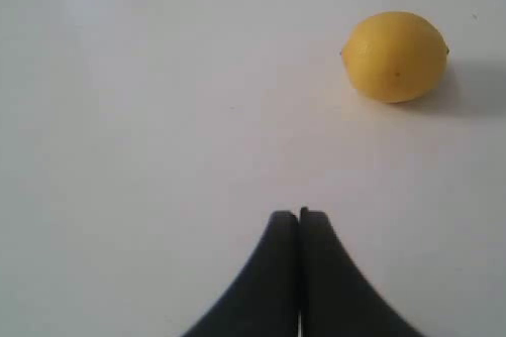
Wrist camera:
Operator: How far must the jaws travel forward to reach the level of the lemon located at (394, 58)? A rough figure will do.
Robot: Close to 7 inches.
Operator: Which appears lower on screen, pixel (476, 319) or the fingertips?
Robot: Pixel (476, 319) is lower in the picture.
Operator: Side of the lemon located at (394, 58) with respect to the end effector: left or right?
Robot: Should be right.
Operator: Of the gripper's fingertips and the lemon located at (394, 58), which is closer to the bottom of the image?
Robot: The gripper's fingertips are closer to the bottom edge than the lemon located at (394, 58).
